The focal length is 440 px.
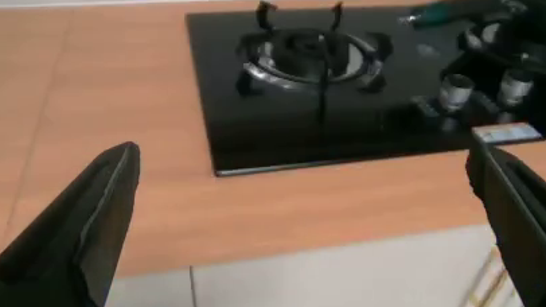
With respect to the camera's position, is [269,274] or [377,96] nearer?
[269,274]

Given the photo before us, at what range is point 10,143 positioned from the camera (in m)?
0.49

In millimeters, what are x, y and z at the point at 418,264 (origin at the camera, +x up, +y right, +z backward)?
(-126, 165, -493)

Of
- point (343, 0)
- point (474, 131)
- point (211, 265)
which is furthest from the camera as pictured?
point (343, 0)

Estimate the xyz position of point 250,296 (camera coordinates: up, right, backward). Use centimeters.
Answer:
(-15.4, -2.4, -46.6)

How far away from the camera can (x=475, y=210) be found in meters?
0.47

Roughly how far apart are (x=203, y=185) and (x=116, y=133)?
0.451 feet

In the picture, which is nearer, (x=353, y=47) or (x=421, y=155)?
(x=421, y=155)

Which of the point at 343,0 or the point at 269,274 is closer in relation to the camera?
the point at 269,274

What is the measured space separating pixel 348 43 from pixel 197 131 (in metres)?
0.30

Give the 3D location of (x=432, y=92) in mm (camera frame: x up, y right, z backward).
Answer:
(87, 226, -623)

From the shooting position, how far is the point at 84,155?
1.596 feet

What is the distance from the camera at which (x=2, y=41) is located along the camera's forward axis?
2.192 ft

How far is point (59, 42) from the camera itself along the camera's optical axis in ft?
2.21

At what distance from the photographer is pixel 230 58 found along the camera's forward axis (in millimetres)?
657

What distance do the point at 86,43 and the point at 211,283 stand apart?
452mm

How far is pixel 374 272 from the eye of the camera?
0.48m

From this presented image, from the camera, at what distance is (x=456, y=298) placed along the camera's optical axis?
0.57 m

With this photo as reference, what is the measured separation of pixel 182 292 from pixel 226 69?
13.07 inches

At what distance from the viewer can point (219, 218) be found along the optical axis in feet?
1.41

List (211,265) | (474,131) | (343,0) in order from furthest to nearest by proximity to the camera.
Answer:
(343,0)
(474,131)
(211,265)

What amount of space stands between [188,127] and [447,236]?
0.32 metres

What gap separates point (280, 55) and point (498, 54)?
324 millimetres
